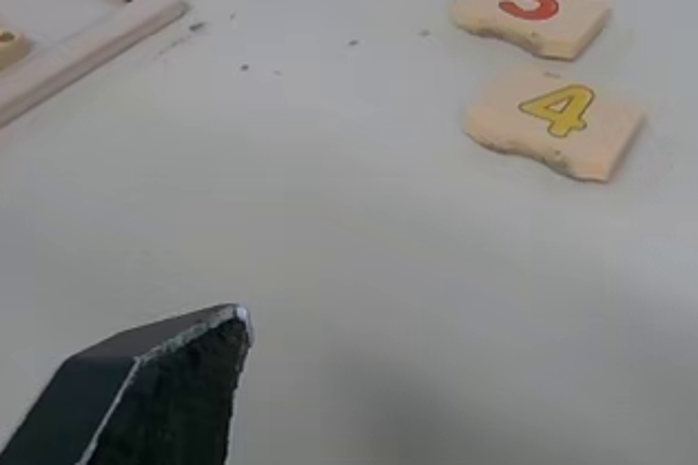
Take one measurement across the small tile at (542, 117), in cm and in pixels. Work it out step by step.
Real span ≈ 3.4 cm
Edge pixels: (483, 97), (625, 146)
Apparent span = sqrt((625 - 483)^2 + (146 - 97)^2) = 150 px
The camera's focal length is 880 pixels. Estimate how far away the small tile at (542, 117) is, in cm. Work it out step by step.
Distance from the camera = focal length * real span / apparent span = 880 * 3.4 / 150 = 19.9 cm
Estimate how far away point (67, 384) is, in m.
0.072
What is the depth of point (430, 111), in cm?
19.9
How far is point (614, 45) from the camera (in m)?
0.222
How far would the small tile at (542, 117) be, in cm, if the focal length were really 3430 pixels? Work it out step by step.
Distance from the camera = focal length * real span / apparent span = 3430 * 3.4 / 150 = 77.7 cm
